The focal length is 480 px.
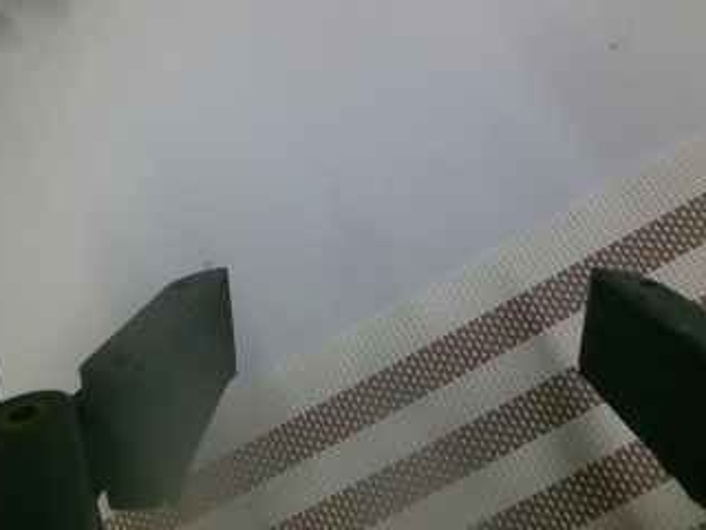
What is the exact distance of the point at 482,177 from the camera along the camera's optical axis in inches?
5.43

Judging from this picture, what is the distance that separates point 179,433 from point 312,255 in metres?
0.07

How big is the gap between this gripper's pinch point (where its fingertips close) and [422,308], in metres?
0.02

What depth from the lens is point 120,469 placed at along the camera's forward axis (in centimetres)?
6.6

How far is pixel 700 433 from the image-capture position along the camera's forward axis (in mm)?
65

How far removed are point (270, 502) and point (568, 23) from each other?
0.16 m

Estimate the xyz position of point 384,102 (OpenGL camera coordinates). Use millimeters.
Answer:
(10, 50, -147)

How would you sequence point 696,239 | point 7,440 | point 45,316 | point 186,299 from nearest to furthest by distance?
1. point 7,440
2. point 186,299
3. point 696,239
4. point 45,316

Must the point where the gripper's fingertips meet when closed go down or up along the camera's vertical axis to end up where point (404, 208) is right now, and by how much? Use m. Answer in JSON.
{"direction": "up", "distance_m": 0.023}

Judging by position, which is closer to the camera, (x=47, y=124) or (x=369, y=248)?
(x=369, y=248)

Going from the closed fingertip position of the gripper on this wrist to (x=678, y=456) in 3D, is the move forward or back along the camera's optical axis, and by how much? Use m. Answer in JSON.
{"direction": "back", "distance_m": 0.044}

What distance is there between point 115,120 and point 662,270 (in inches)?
6.87

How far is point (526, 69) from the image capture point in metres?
0.14

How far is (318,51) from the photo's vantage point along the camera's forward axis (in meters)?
0.15

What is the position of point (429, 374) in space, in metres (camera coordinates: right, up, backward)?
(0.021, -0.030, -0.131)

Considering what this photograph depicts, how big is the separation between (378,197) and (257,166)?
0.131 ft

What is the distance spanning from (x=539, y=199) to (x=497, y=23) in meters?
0.06

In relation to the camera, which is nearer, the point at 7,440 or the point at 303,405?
the point at 7,440

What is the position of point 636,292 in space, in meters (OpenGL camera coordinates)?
(0.048, -0.005, -0.079)

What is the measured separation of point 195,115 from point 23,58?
0.242 feet

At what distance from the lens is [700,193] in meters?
0.13

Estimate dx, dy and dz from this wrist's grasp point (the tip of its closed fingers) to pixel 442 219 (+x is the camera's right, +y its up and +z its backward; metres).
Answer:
(0.014, 0.019, -0.026)

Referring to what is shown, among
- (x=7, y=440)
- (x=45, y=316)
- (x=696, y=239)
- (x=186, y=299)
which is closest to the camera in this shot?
(x=7, y=440)

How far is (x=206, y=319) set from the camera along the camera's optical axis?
3.36 inches

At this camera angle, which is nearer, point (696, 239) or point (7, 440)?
point (7, 440)

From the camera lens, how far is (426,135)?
0.470ft

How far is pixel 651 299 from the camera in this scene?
7.7cm
